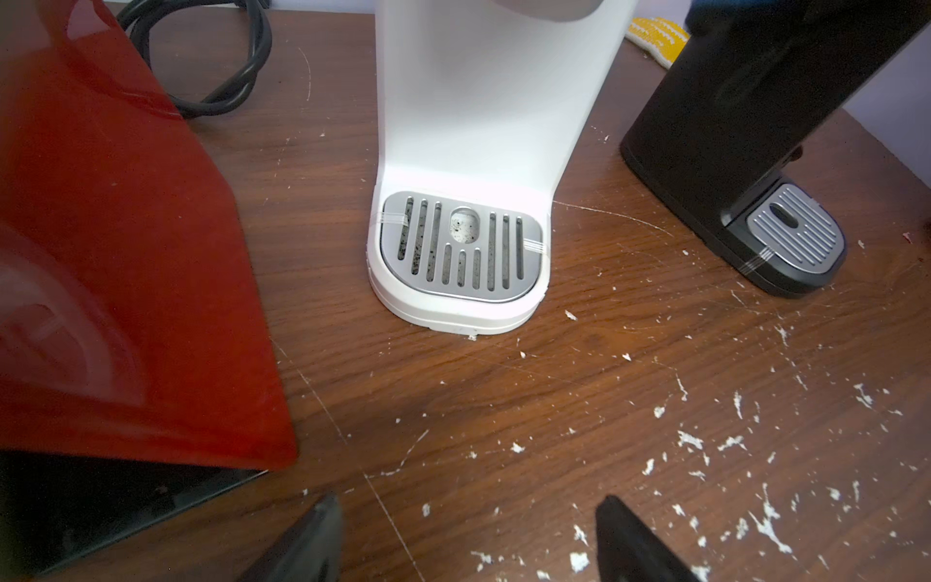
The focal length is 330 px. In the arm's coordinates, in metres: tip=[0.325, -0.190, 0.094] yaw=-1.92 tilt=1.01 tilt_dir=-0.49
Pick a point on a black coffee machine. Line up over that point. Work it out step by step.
Black coffee machine: at (771, 63)
Spot straight below the gripper: (433, 496)
Offset right in the image ≈ 0.203 m
Offset up in the image ≈ 0.235 m
Image right, in the arm's axes = (cos(yaw), sin(yaw)) = (cos(-1.92), sin(-1.92)) = (-0.342, -0.940)
Image up, in the arm's axes = (-sin(yaw), cos(yaw)) = (0.940, -0.342)
Move = offset right * image right + offset up * image up = 0.203 * (-0.342, -0.940) + 0.235 * (0.940, -0.342) = (0.151, -0.271) m
New position = tip + move = (0.325, -0.190) + (0.151, -0.271) = (0.476, -0.461) m
Length of the move = sqrt(0.151^2 + (-0.271)^2) = 0.310 m
Already lined up (within 0.02 m)? 0.310 >= 0.02, so no
